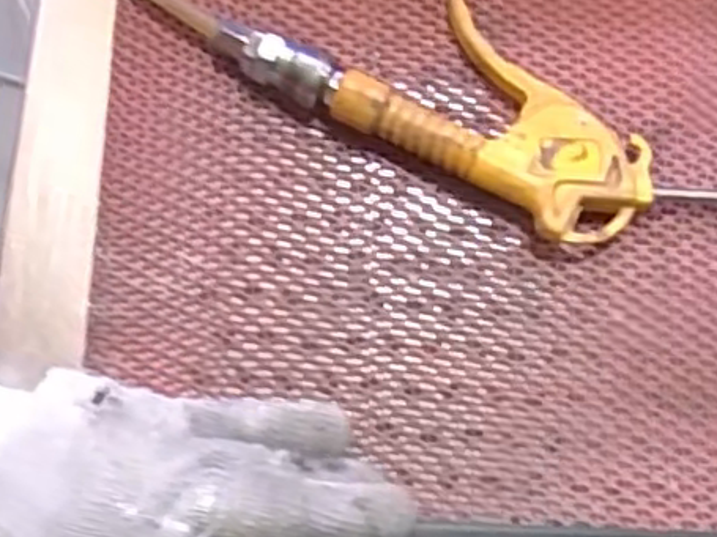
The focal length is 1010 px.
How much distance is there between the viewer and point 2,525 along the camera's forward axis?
0.310 m

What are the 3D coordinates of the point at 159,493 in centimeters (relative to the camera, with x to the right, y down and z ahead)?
(-6.2, 7.0, 32.1)

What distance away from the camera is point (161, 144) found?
40.2 centimetres

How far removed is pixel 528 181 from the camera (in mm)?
382

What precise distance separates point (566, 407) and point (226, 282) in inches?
5.47

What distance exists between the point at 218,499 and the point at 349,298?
10.0 cm

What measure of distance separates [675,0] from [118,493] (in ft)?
0.983

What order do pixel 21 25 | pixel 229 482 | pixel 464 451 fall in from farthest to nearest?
pixel 21 25 → pixel 464 451 → pixel 229 482

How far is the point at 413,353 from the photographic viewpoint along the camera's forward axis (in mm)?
390

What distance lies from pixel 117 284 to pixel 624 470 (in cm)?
20.4

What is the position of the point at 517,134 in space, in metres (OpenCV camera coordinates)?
(0.061, -0.052, 0.386)

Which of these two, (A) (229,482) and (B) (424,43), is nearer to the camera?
(A) (229,482)

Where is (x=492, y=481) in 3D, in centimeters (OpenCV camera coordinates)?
(5.0, 7.9, 38.2)

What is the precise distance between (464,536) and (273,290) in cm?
11.5

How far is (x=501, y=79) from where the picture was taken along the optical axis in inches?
15.75

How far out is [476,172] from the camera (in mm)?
386

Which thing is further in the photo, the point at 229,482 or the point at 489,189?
the point at 489,189

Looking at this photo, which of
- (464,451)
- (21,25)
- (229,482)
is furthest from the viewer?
(21,25)

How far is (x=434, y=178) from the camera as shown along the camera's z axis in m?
0.397

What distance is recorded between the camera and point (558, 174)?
15.08 inches

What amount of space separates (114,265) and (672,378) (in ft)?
0.719

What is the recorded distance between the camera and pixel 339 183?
0.403m
